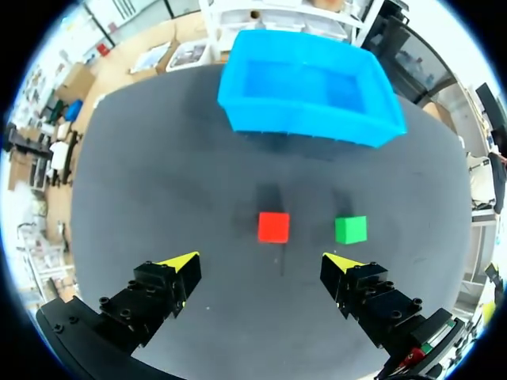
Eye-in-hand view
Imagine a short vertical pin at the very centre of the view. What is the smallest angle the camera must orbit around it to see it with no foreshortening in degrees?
~82°
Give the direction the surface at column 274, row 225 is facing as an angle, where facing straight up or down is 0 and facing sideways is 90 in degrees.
~2°
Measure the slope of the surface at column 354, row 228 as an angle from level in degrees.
~2°
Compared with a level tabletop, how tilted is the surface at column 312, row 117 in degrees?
~83°
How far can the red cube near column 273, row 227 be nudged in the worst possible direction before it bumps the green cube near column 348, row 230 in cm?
~6.5 cm
